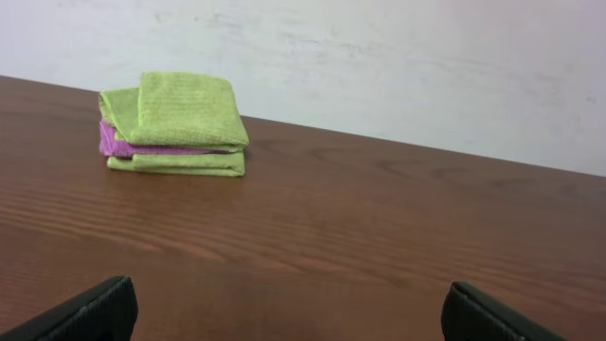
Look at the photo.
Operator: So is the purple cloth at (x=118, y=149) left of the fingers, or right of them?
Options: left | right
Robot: left
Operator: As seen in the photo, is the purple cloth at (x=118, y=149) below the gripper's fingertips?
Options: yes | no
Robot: no
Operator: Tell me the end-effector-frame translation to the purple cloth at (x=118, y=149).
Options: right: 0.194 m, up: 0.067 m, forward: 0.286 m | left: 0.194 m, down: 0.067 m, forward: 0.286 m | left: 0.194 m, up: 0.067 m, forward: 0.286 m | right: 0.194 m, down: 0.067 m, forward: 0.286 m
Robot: left: 0.194 m, down: 0.067 m, forward: 0.286 m
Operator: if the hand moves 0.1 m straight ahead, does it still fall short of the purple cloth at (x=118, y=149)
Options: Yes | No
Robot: Yes
